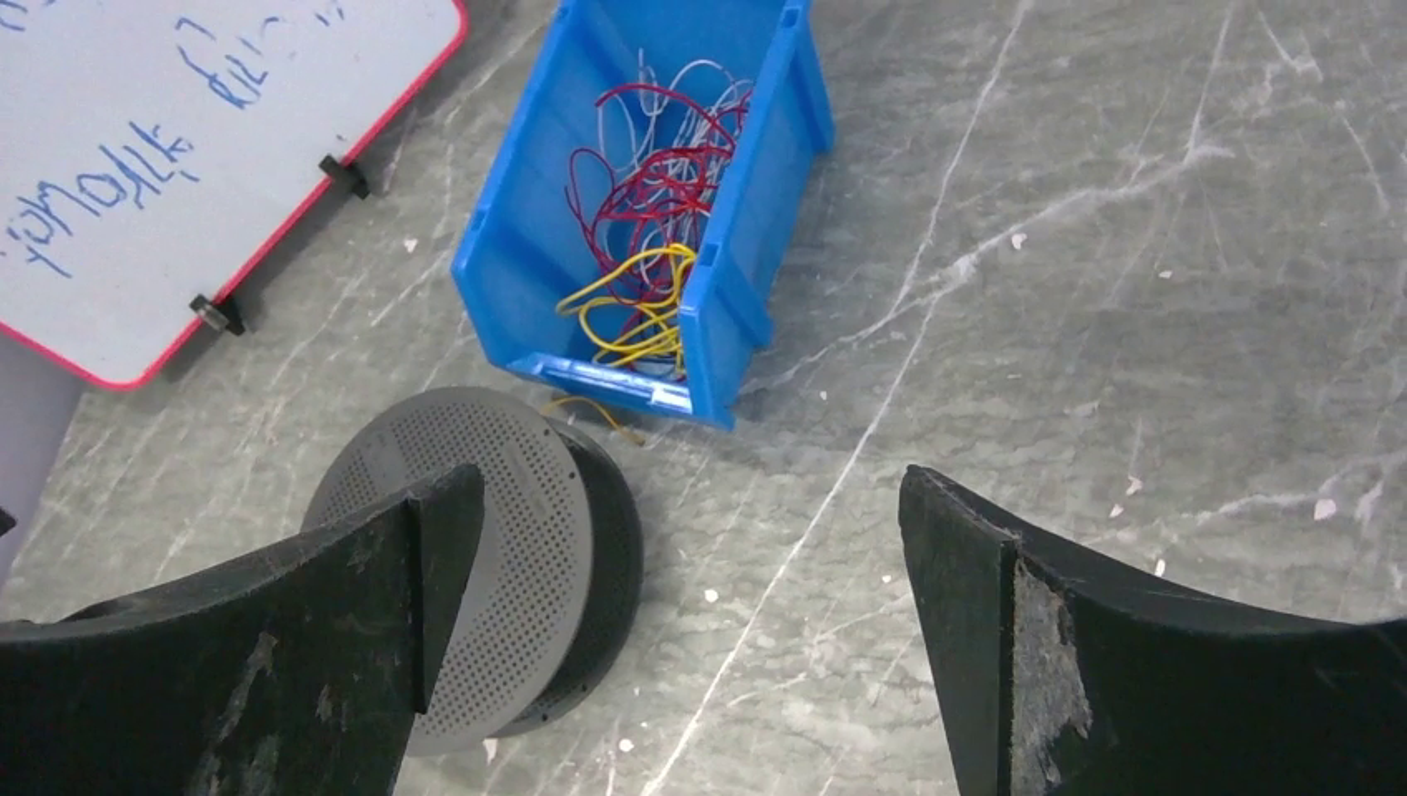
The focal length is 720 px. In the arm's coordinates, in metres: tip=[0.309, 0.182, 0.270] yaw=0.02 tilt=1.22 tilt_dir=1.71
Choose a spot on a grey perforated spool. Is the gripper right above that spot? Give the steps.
Grey perforated spool: at (452, 427)
Spot straight below the gripper: (860, 579)
Error right in the image ≈ -0.219 m
Error up in the image ≈ 0.086 m
Image right, in the arm's axes = (cos(yaw), sin(yaw)) = (cos(0.02), sin(0.02)) = (1.000, 0.020)
Image up, in the arm's axes = (-sin(yaw), cos(yaw)) = (-0.020, 1.000)
Move = error right × image right + error up × image up = -0.219 × (1.000, 0.020) + 0.086 × (-0.020, 1.000) = (-0.221, 0.082) m
Target = tip + move = (0.309, 0.182) + (-0.221, 0.082) = (0.088, 0.264) m
Length of the move = √((-0.221)² + 0.082²) = 0.236 m
Lined up (within 0.02 m)? 0.236 ≥ 0.02, so no
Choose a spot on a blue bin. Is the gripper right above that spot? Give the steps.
Blue bin: at (525, 261)
Spot straight below the gripper: (860, 579)
Error right in the image ≈ -0.173 m
Error up in the image ≈ 0.183 m
Image right, in the arm's axes = (cos(yaw), sin(yaw)) = (cos(0.02), sin(0.02)) = (1.000, 0.020)
Image up, in the arm's axes = (-sin(yaw), cos(yaw)) = (-0.020, 1.000)
Move = error right × image right + error up × image up = -0.173 × (1.000, 0.020) + 0.183 × (-0.020, 1.000) = (-0.177, 0.180) m
Target = tip + move = (0.309, 0.182) + (-0.177, 0.180) = (0.132, 0.362) m
Length of the move = √((-0.177)² + 0.180²) = 0.252 m
Lined up (within 0.02 m)? 0.252 ≥ 0.02, so no
